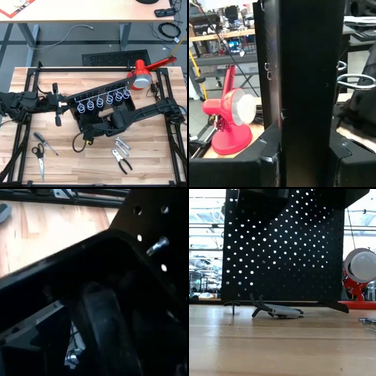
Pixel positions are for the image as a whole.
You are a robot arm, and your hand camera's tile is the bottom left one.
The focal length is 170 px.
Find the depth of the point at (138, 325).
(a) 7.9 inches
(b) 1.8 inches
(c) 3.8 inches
c
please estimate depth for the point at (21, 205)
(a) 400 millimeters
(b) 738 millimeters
a
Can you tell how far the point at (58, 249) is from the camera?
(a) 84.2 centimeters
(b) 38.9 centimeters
b
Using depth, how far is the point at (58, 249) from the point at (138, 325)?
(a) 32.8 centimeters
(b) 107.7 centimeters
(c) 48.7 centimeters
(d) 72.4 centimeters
a
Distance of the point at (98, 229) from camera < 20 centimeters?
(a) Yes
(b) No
b
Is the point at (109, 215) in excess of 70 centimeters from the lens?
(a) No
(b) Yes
a
